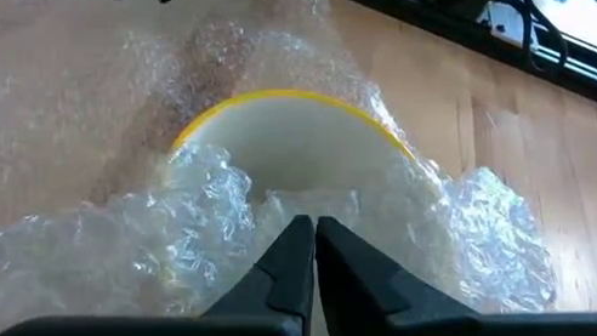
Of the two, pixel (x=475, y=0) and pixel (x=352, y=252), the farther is pixel (x=475, y=0).
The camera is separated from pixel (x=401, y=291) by 6.6 centimeters.
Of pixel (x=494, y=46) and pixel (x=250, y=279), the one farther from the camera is pixel (x=494, y=46).
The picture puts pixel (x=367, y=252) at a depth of 8.2 centimeters.
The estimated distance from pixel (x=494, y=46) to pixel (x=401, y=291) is 37.9 centimeters.
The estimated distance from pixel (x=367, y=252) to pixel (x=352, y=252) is 0.3 centimeters.
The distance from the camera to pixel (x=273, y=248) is 8.3 centimeters.
